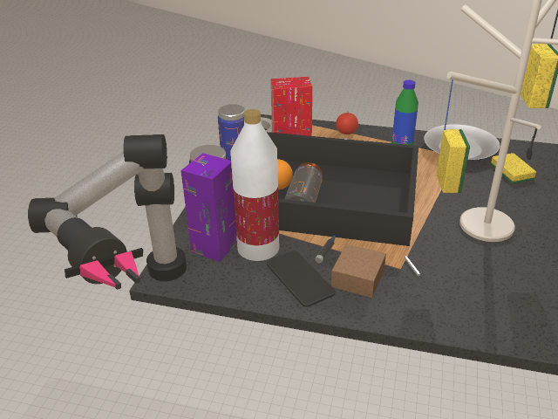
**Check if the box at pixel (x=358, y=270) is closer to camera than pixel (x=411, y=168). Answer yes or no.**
yes

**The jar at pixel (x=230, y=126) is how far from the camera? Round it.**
1.5 m or so.

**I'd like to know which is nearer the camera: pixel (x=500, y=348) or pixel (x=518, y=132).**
Pixel (x=500, y=348), it seems.

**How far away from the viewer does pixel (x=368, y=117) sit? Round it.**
Roughly 3.5 m from the viewpoint.

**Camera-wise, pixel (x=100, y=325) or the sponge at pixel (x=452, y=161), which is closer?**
The sponge at pixel (x=452, y=161) is the nearer one.

